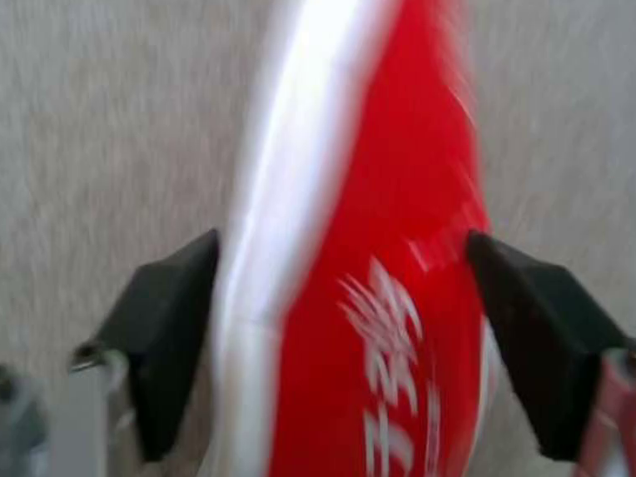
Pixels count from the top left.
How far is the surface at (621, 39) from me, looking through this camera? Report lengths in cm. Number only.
20.6
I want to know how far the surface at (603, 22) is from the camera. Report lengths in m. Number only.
0.207
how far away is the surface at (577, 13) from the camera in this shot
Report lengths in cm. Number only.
20.3
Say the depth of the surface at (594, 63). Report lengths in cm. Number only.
19.5
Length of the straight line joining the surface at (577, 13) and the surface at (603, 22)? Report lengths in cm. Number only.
1.6
